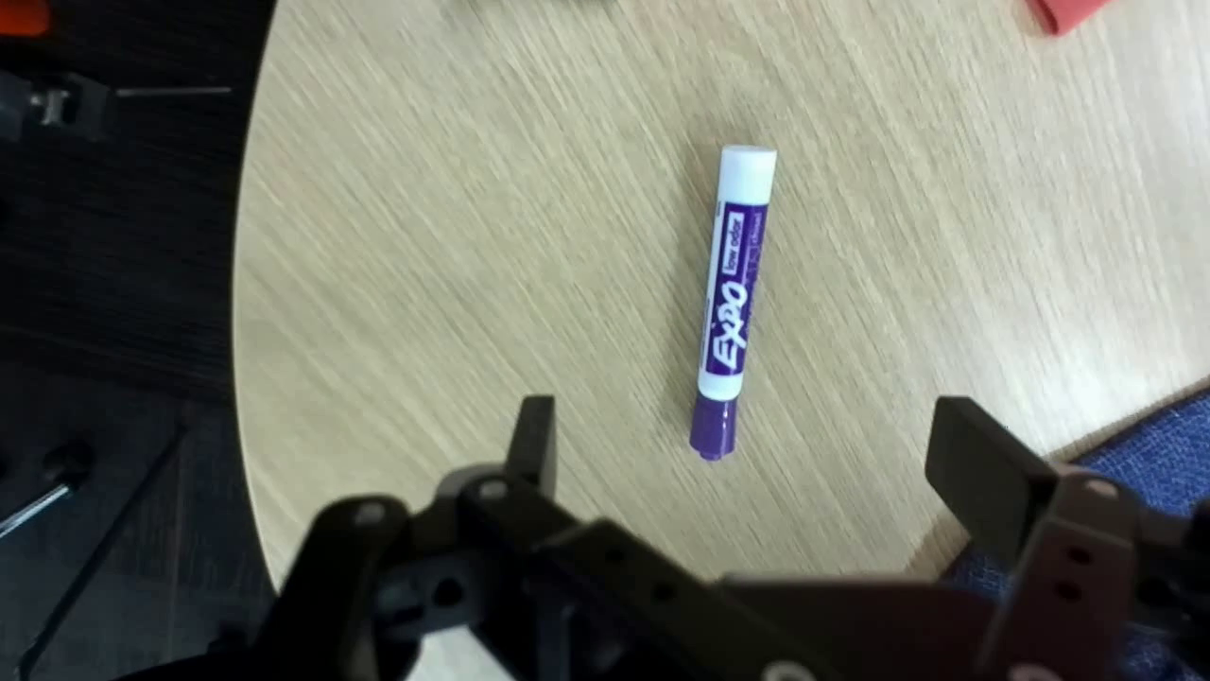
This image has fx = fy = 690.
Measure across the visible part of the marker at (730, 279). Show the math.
Physical size ≈ 12.4 cm
Edges: (705, 458), (750, 145)
Size in the image = √((750 - 705)² + (458 - 145)²) = 316 px
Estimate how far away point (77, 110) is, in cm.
94.6
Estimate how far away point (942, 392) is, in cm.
29.4
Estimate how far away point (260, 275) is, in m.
0.254
